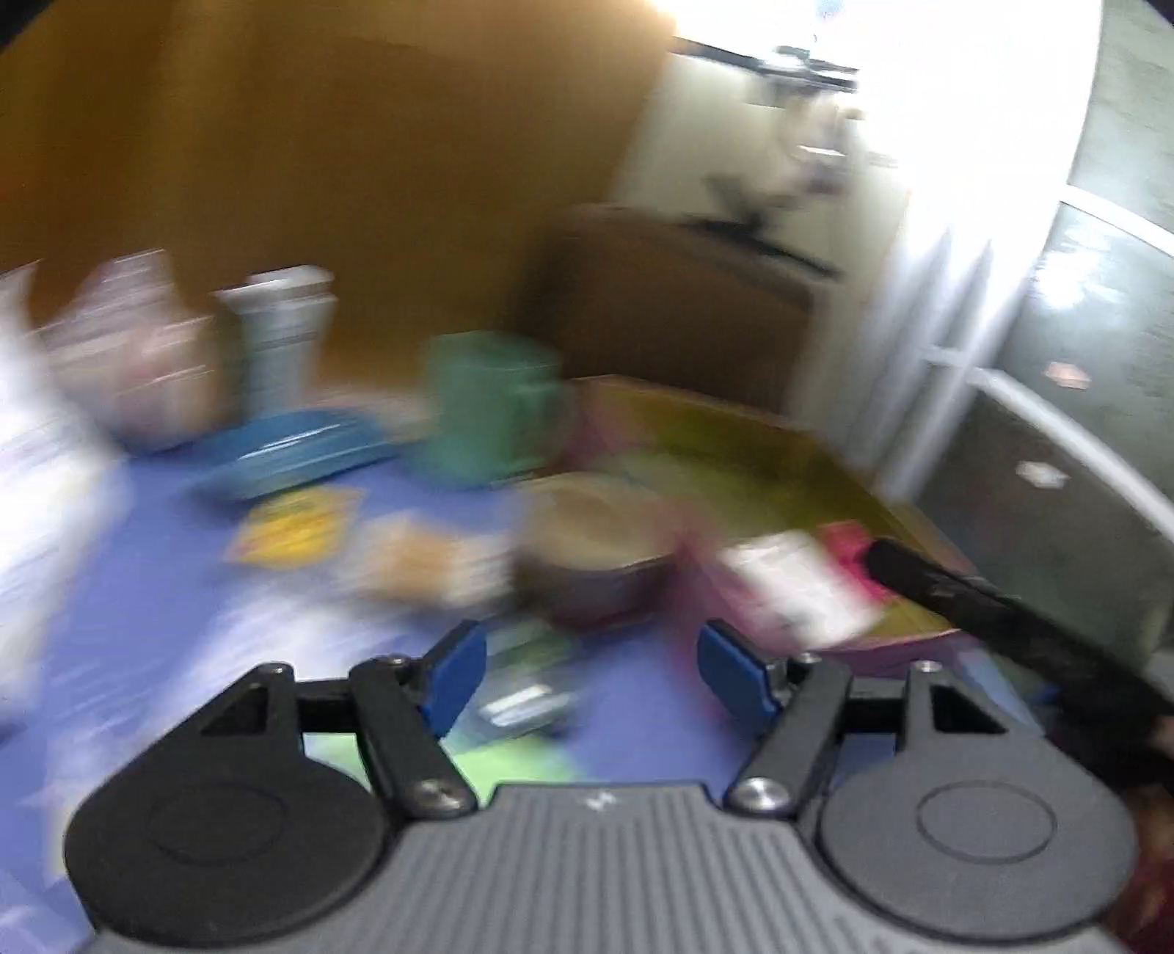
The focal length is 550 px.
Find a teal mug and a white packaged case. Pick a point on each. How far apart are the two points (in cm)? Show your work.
Teal mug: at (487, 410), depth: about 37.7 cm
White packaged case: at (795, 591), depth: about 34.2 cm
Difference in the image plane: about 24.2 cm
Depth difference = 37.7 - 34.2 = 3.5 cm
Distance = sqrt(difference in the image plane^2 + depth difference^2) = sqrt(24.2^2 + 3.5^2) = 24.5 cm
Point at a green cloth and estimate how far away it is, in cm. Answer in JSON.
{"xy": [507, 764], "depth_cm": 20.4}
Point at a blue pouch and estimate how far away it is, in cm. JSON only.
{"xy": [293, 452], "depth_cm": 29.7}
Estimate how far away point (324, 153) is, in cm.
30.5
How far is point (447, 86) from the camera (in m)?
0.311
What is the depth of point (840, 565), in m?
0.416
